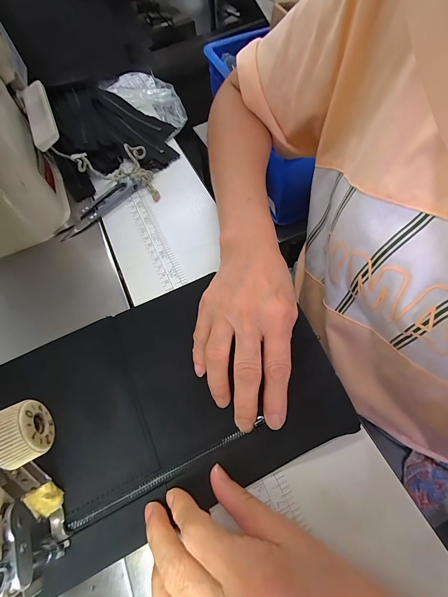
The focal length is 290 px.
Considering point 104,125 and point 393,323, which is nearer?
point 393,323

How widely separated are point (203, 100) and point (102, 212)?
1.321m

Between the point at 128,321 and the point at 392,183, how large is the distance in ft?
0.747

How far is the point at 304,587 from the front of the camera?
0.130 meters

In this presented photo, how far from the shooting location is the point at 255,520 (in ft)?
0.534

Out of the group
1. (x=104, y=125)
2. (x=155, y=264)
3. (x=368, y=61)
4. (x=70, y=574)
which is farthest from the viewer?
(x=104, y=125)

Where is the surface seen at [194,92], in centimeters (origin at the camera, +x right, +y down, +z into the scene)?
(-13.6, -93.7, 131.7)

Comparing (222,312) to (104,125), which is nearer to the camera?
(222,312)

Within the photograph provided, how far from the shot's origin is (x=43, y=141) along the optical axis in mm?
272

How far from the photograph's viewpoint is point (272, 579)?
12.7 cm

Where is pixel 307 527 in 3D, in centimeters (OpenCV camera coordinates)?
(5.2, 14.2, 17.9)

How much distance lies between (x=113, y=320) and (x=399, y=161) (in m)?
0.246

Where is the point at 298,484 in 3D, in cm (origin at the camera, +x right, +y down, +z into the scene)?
(4.9, 12.2, 19.1)

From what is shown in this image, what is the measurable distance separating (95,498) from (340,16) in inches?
14.66

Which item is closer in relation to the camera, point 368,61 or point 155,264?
point 368,61

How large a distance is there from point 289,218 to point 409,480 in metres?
0.473

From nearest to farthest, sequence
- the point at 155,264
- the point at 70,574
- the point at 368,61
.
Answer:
the point at 70,574 < the point at 368,61 < the point at 155,264

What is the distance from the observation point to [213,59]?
0.583 meters

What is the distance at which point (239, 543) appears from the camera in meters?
0.140

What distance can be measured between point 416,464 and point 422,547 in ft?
0.702

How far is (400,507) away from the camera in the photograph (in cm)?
18.3

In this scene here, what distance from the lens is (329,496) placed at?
0.615 feet

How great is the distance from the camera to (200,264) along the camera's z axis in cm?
27.9
